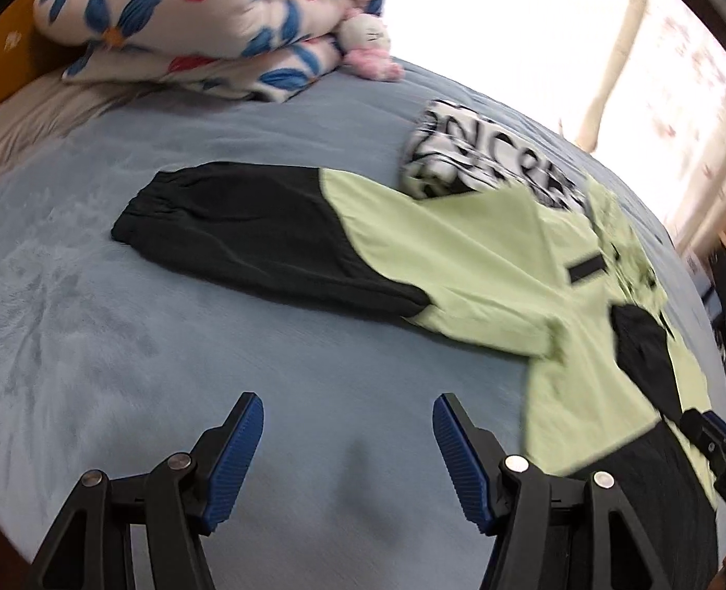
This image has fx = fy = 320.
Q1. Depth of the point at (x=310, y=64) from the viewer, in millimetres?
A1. Around 515 mm

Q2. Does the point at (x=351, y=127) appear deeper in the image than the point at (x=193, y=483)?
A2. Yes

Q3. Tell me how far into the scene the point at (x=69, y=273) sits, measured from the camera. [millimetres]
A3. Around 189 mm

